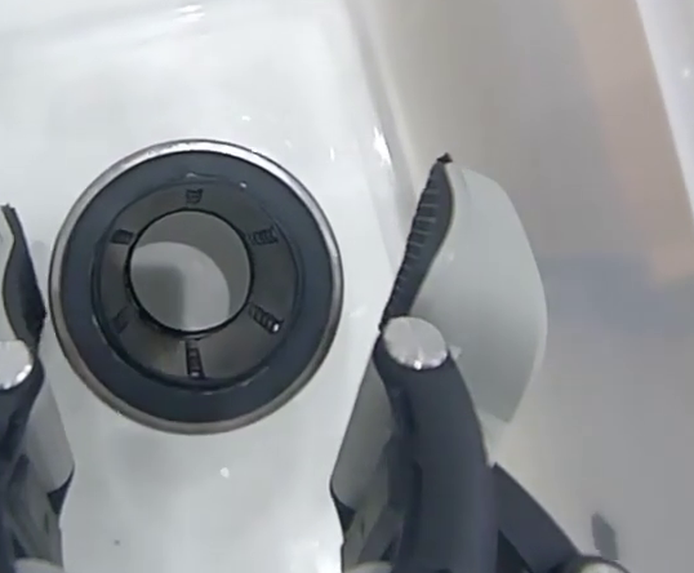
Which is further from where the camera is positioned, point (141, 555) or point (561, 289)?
point (141, 555)

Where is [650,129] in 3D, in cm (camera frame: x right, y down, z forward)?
(4.7, -2.5, 10.3)

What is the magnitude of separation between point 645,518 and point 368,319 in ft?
0.264

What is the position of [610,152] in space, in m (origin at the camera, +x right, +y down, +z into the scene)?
(0.045, -0.023, 0.112)

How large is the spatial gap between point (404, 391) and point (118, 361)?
48mm

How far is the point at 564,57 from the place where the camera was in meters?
0.115

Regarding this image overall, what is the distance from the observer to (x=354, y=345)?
0.604ft

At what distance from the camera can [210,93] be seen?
0.168 metres

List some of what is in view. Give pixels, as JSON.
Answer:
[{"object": "black-and-metal ring", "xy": [281, 307]}]

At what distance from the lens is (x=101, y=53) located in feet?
0.524

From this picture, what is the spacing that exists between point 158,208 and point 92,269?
0.051ft

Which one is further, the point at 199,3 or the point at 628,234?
the point at 199,3

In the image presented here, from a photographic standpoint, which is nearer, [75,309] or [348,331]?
[75,309]

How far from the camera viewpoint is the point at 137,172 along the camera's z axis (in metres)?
0.101

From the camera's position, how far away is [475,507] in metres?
0.076

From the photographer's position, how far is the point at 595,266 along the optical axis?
0.414ft

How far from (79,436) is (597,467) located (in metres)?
0.128

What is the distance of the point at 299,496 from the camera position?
18.2 cm
